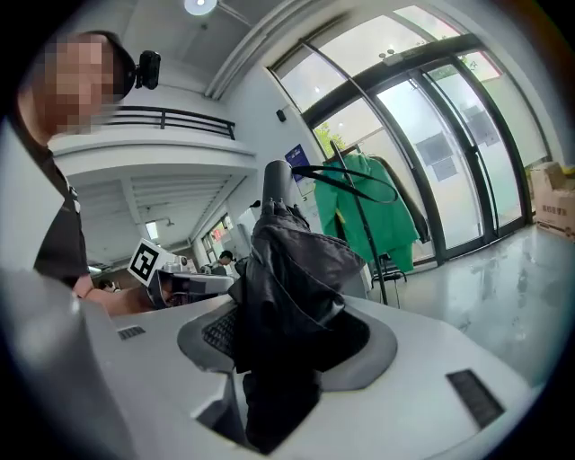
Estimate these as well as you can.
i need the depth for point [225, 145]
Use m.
It's about 1.842 metres away.
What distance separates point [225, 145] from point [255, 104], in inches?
Approximately 44.1 inches.
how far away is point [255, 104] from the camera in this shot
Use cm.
Somewhere near 201.9 centimetres.
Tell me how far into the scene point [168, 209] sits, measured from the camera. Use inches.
I'd say 105.2 inches.
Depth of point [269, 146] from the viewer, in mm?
2054 millimetres from the camera.
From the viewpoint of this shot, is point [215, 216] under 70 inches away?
No
